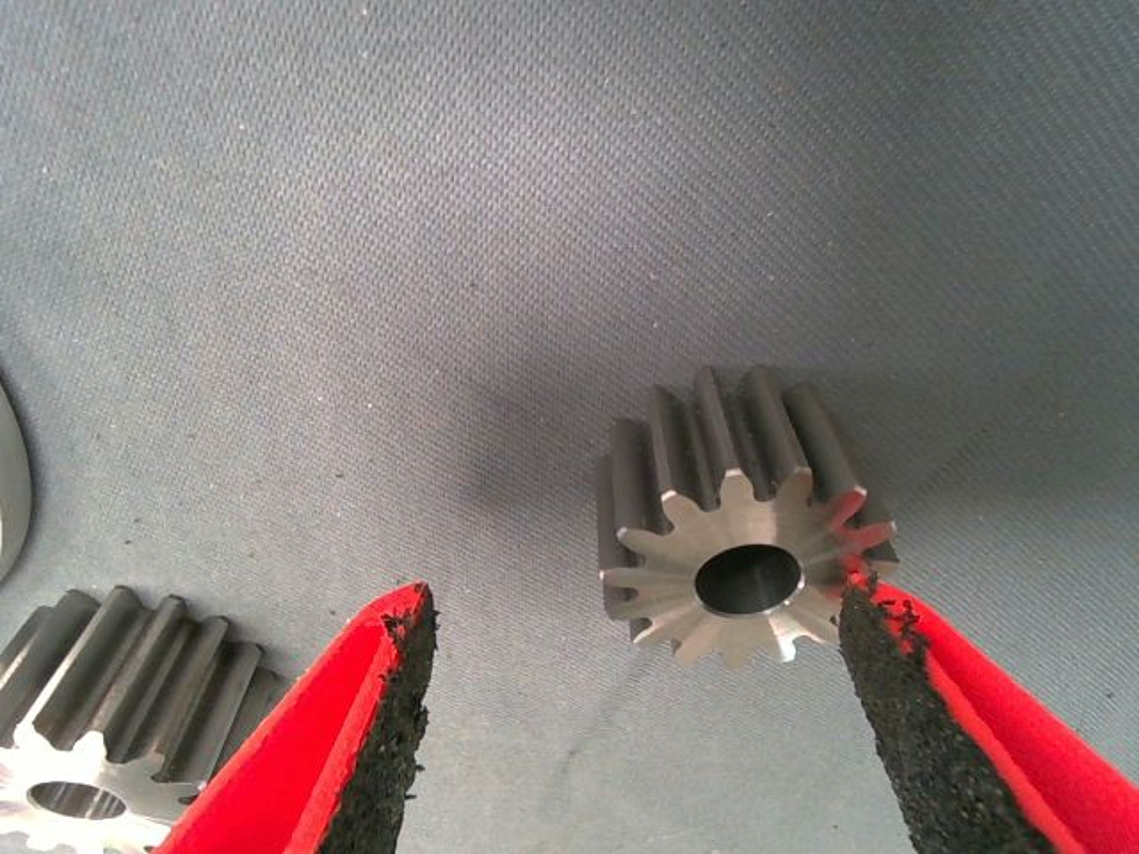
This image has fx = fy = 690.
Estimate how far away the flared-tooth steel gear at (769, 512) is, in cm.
9.6
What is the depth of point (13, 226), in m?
0.089
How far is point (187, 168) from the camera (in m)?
0.085
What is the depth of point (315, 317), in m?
0.098
